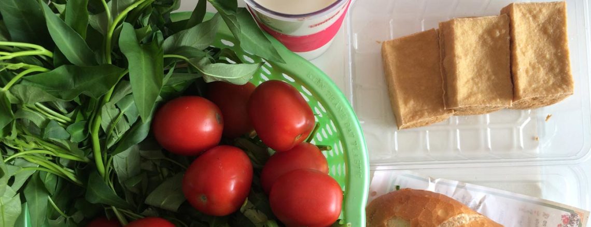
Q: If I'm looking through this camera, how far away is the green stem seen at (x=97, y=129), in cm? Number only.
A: 38.5
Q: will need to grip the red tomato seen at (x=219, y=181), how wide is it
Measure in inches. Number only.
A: 2.0
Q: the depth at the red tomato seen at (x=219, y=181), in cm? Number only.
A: 40.8
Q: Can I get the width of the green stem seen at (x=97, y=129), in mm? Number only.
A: 6
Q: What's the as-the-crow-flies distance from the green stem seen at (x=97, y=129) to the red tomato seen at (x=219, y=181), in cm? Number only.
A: 8.6
